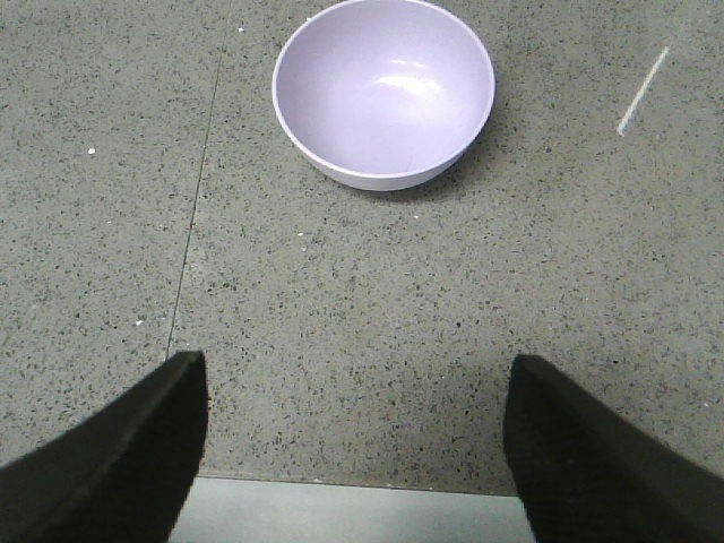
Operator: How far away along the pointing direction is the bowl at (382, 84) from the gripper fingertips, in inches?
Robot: 12.0 inches along the approach axis.
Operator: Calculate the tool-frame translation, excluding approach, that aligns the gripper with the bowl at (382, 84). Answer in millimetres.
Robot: Move 16 millimetres to the right and 40 millimetres up.
